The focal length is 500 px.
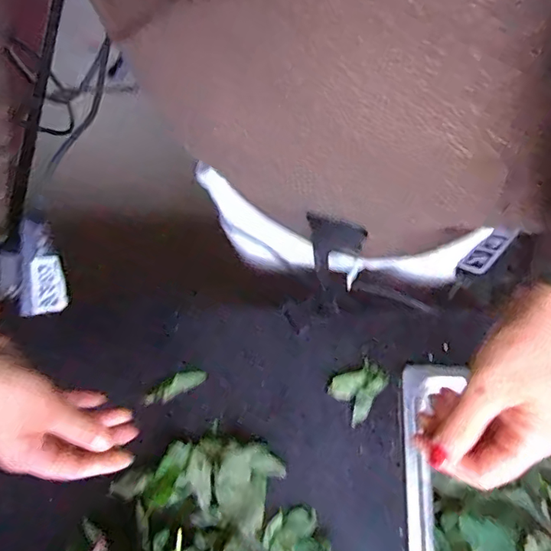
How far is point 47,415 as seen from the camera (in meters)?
0.333

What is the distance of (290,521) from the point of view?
487mm

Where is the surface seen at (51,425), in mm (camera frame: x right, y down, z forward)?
(-150, 100, 337)

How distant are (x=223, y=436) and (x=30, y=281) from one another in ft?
0.849

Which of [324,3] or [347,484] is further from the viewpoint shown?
[347,484]

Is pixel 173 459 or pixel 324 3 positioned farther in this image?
pixel 173 459

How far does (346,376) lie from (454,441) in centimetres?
23.2

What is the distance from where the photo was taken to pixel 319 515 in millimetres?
490

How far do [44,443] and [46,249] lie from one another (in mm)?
133

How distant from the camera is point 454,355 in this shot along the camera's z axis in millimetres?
524

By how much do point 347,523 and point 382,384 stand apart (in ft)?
0.450

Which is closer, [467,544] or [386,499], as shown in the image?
[386,499]

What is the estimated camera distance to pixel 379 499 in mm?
490

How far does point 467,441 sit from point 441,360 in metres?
0.242

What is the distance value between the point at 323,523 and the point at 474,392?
10.70 inches

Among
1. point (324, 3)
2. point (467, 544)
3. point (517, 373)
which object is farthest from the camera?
point (467, 544)

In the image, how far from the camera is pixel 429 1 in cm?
13.8

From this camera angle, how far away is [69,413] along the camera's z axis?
344 millimetres

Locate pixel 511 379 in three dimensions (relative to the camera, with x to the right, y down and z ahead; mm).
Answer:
(131, 58, 279)

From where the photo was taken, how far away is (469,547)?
0.541 m

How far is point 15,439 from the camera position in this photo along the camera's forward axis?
32.5 cm

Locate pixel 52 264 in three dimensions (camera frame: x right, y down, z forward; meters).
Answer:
(-0.156, -0.008, 0.353)

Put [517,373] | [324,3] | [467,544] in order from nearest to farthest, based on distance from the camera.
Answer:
[324,3], [517,373], [467,544]
